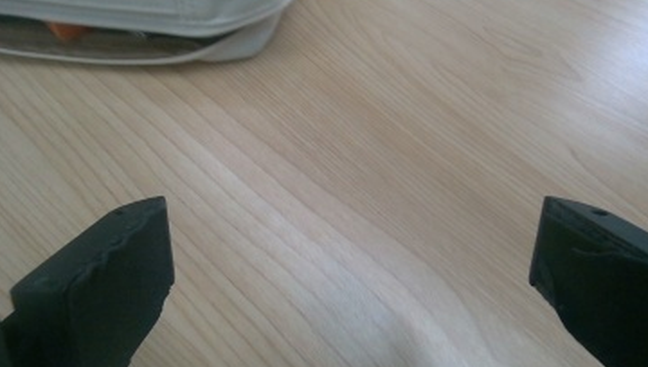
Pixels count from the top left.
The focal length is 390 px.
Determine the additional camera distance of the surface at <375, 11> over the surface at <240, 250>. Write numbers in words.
three inches
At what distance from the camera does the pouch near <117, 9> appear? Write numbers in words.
seven inches
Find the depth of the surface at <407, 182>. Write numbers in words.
seven inches
